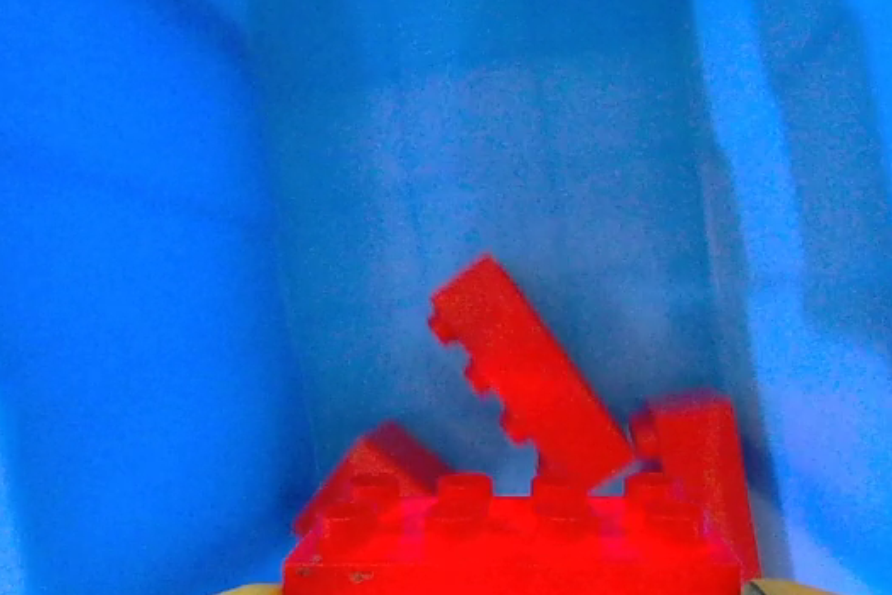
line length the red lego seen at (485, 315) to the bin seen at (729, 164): 3.1 inches
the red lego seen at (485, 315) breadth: 0.8 inches
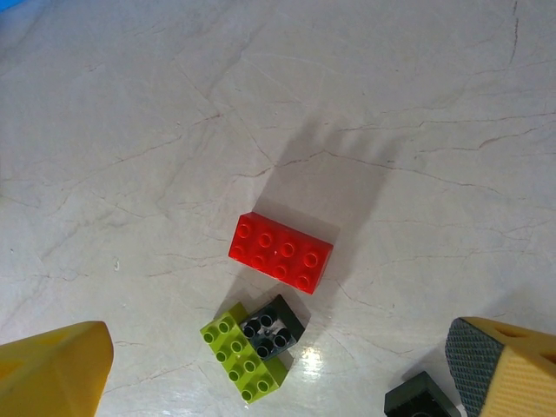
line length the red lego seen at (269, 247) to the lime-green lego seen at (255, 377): 3.7 inches
